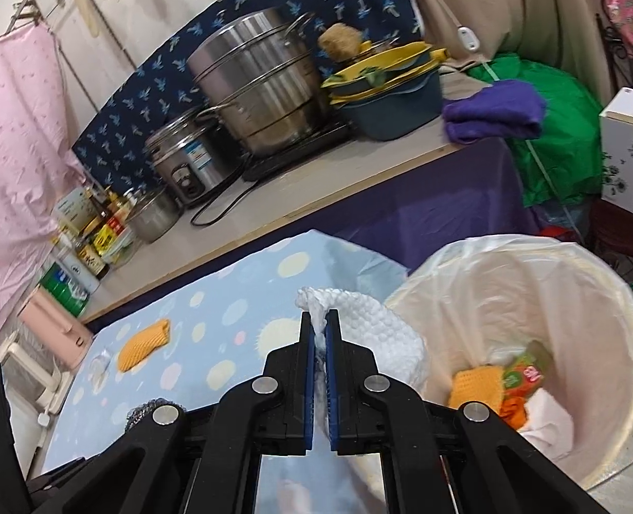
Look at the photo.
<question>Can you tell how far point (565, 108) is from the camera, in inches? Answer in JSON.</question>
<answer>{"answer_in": 18.8}</answer>
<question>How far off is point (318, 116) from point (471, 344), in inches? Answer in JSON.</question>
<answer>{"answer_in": 23.1}</answer>
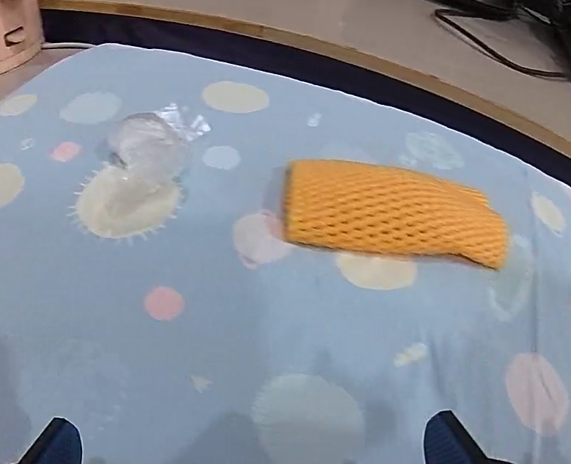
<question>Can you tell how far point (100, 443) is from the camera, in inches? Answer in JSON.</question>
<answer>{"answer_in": 6.0}</answer>
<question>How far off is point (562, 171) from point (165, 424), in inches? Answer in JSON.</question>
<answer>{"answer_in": 15.5}</answer>
